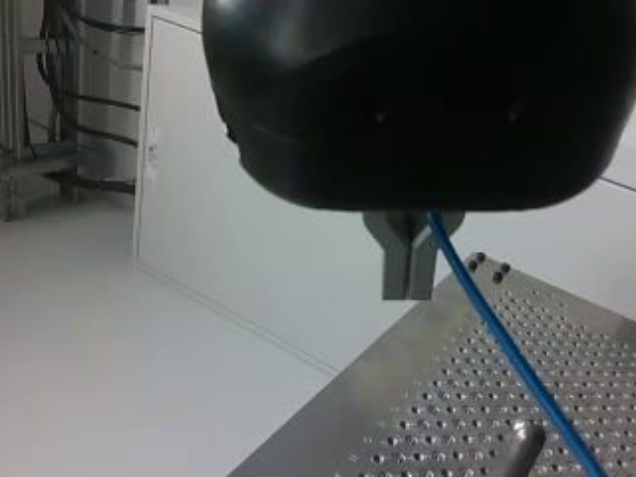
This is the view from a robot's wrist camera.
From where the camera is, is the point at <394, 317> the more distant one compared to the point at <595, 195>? Yes
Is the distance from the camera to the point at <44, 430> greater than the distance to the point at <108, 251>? No
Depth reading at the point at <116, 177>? 6.4 feet
